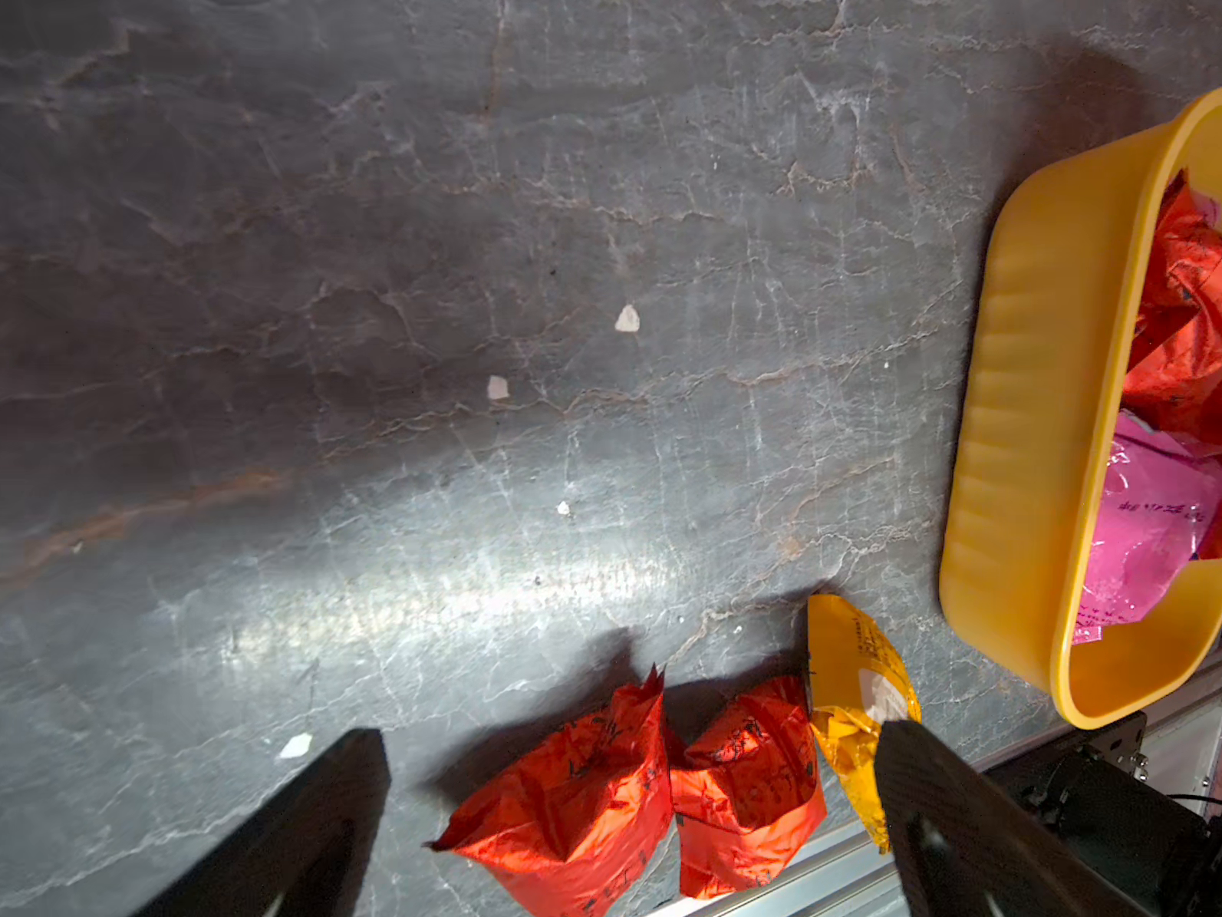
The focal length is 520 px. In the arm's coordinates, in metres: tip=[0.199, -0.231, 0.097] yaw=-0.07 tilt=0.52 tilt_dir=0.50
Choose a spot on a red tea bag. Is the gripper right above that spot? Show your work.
Red tea bag: pixel (564, 826)
Where the gripper would land: (519, 569)
Offset right in the image: about 0.004 m
Offset up in the image: about -0.067 m
Image right, in the arm's axes = (cos(yaw), sin(yaw)) = (cos(-0.07), sin(-0.07)) = (0.998, -0.070)
Image up, in the arm's axes = (-sin(yaw), cos(yaw)) = (0.070, 0.998)
Move = offset right * image right + offset up * image up = 0.004 * (0.998, -0.070) + (-0.067) * (0.070, 0.998) = (-0.001, -0.067) m
New position = tip + move = (0.199, -0.231) + (-0.001, -0.067) = (0.198, -0.298) m
Distance to move = sqrt((-0.001)^2 + (-0.067)^2) = 0.067 m
Lined up (within 0.02 m)? 0.067 >= 0.02, so no
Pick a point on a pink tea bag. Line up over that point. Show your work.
Pink tea bag: pixel (1167, 477)
Where the gripper would land: (519, 569)
Offset right in the image: about 0.228 m
Offset up in the image: about 0.022 m
Image right, in the arm's axes = (cos(yaw), sin(yaw)) = (cos(-0.07), sin(-0.07)) = (0.998, -0.070)
Image up, in the arm's axes = (-sin(yaw), cos(yaw)) = (0.070, 0.998)
Move = offset right * image right + offset up * image up = 0.228 * (0.998, -0.070) + 0.022 * (0.070, 0.998) = (0.229, 0.006) m
New position = tip + move = (0.199, -0.231) + (0.229, 0.006) = (0.428, -0.225) m
Distance to move = sqrt(0.229^2 + 0.006^2) = 0.229 m
Lined up to begin with (within 0.02 m)? 0.229 >= 0.02, so no
